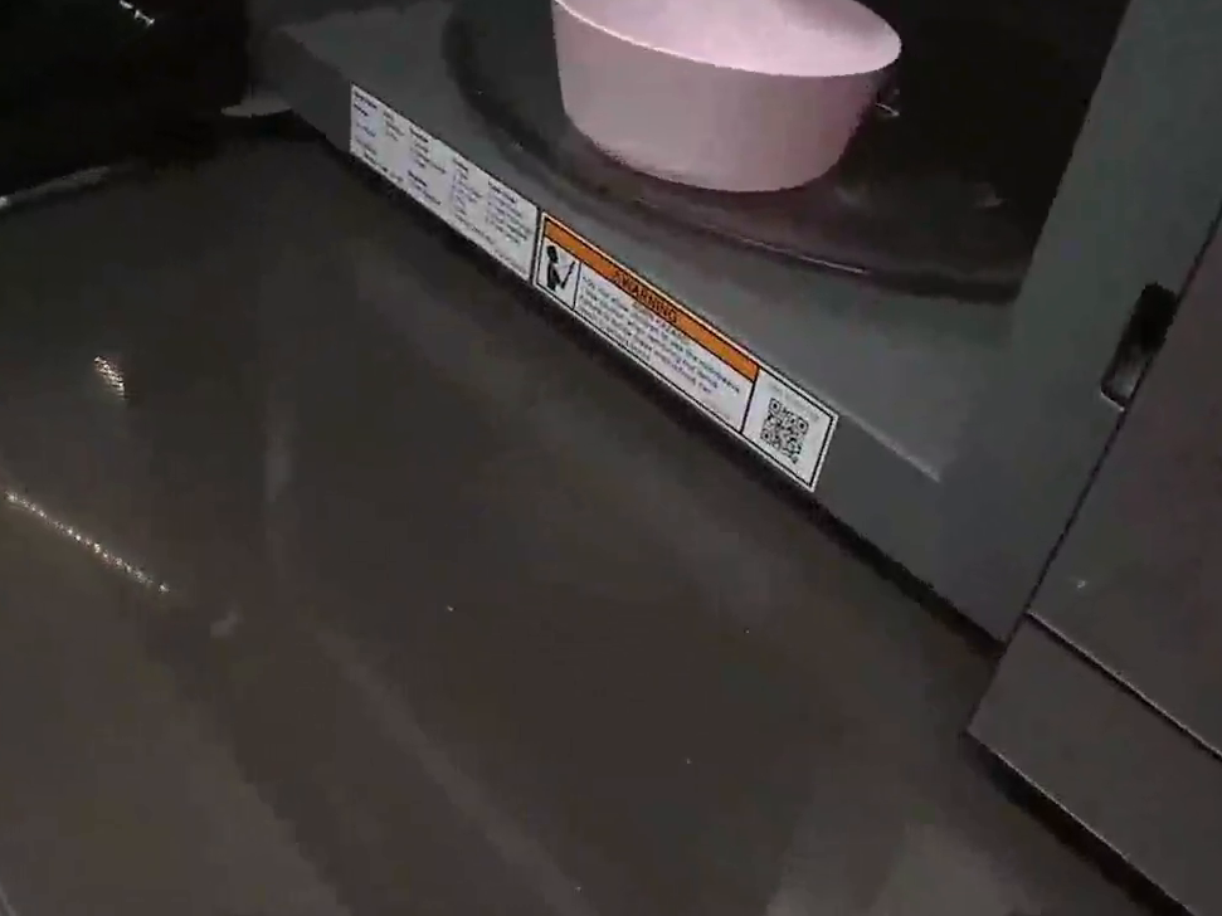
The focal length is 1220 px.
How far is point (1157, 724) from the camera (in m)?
0.260
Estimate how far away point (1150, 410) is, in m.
0.233
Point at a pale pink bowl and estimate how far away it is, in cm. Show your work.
Pixel: (714, 67)
Opposite edges: (554, 35), (869, 109)
Span in pixels = sqrt((869 - 554)^2 + (109 - 35)^2) = 324 px
True span: about 10.2 cm
Depth = focal length * true span / span in pixels = 1220 * 10.2 / 324 = 38.4 cm
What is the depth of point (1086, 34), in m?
0.580
